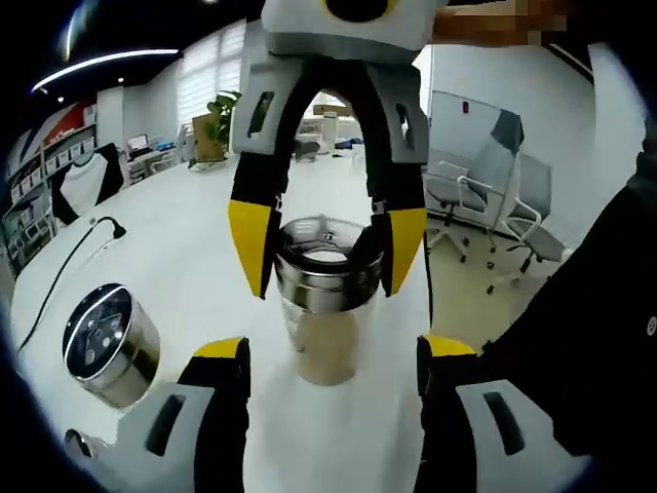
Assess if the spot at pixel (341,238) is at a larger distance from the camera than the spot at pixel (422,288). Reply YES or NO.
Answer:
NO.
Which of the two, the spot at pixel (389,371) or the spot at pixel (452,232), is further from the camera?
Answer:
The spot at pixel (452,232).
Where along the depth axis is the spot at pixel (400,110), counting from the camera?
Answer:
About 9.2 centimetres.
